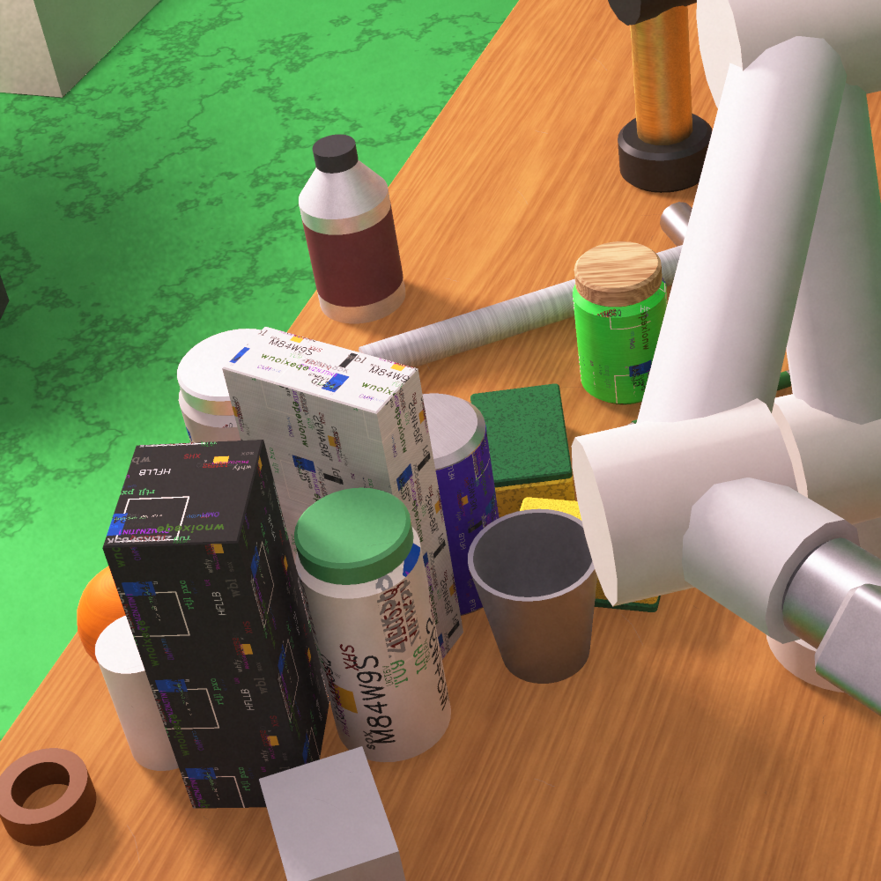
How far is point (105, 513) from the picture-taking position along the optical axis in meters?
2.173

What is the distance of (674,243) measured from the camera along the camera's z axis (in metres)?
1.272

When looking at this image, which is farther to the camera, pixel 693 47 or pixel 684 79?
pixel 693 47

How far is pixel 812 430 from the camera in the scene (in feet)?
2.798

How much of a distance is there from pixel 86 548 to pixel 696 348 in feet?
4.950

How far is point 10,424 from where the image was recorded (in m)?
2.340

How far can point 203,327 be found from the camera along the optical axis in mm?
2456

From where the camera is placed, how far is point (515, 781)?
36.31 inches

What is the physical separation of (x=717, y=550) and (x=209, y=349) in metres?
0.477

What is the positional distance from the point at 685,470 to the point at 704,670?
0.980ft

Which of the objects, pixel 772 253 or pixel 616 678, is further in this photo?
pixel 616 678

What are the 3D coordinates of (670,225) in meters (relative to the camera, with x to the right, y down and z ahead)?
(0.168, -0.157, 1.269)

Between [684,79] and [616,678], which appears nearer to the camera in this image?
[616,678]

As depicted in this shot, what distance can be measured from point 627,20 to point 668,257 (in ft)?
0.589

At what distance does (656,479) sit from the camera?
2.270 feet

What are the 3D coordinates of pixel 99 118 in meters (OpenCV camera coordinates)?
(-0.581, -0.549, 2.971)

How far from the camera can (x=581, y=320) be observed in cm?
111.7

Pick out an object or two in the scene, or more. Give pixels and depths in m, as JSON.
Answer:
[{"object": "cup", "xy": [534, 569], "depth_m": 0.987}, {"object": "bottle", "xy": [351, 235], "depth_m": 1.210}]
